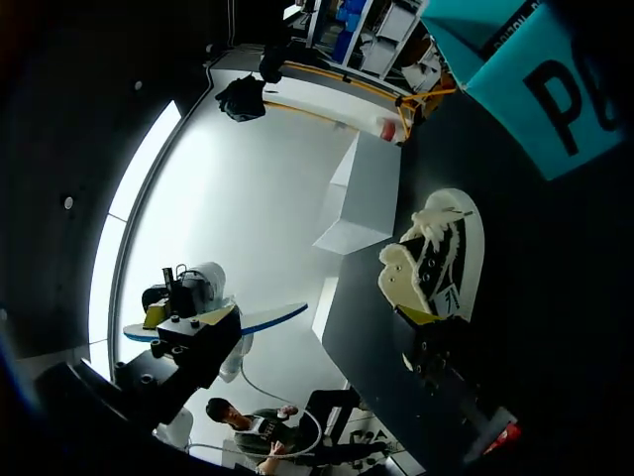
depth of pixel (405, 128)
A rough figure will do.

approx. 6 ft

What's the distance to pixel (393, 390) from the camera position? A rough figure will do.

approx. 1 ft

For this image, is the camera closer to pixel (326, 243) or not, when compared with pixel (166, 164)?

yes

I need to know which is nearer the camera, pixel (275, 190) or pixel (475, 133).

pixel (475, 133)

